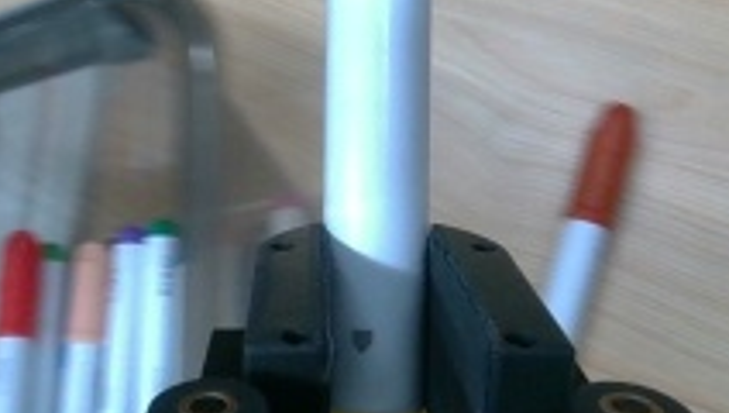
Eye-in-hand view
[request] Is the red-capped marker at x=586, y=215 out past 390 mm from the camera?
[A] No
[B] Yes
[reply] [A] No
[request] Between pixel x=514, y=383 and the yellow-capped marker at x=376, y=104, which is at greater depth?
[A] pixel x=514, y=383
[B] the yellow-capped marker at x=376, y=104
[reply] [B] the yellow-capped marker at x=376, y=104
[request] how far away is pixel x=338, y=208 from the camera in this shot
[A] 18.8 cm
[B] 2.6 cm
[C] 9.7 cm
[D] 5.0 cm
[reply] [C] 9.7 cm
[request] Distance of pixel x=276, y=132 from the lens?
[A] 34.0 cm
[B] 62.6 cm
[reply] [A] 34.0 cm
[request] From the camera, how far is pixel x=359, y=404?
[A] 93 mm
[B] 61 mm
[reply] [A] 93 mm
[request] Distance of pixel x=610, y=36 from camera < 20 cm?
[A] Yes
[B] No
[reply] [B] No
